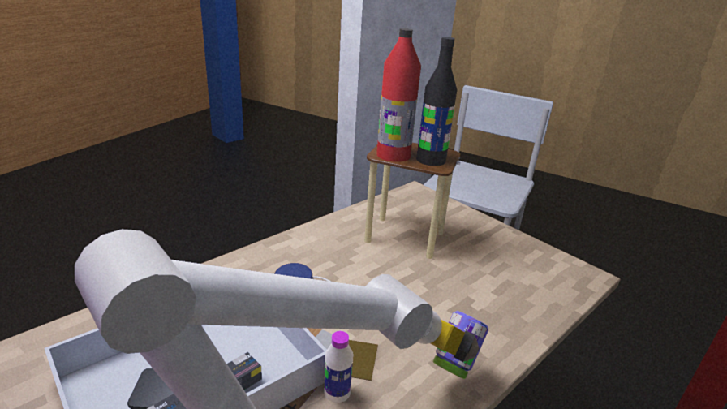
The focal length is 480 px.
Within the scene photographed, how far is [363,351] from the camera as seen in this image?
0.98 meters

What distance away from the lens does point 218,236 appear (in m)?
2.58

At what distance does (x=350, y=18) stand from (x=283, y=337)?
1.33m

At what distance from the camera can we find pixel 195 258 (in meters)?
2.39

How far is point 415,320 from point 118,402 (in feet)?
1.85

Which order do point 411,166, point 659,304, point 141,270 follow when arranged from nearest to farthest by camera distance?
point 141,270 < point 411,166 < point 659,304

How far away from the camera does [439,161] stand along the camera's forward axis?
120.3 centimetres

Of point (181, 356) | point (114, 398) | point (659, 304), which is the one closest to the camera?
point (181, 356)

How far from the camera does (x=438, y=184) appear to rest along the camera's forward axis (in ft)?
3.92

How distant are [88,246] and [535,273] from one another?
111.0 cm

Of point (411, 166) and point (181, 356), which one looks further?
point (411, 166)

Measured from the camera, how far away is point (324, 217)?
1.46 m

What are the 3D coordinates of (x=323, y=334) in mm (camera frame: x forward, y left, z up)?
(1021, 85, -276)

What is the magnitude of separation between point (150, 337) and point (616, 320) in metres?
2.26

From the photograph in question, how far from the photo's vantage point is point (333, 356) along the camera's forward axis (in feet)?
2.73

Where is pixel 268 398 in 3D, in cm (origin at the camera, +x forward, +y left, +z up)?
(82.3, 16.3, -33.2)

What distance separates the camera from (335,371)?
837mm

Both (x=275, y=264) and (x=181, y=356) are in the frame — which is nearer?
(x=181, y=356)

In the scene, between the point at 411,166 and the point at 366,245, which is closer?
the point at 411,166

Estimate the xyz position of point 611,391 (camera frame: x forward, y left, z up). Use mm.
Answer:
(1820, -936, -706)

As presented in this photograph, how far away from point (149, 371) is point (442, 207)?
0.84m

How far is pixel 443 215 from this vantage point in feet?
4.52

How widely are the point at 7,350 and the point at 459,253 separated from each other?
1043 millimetres
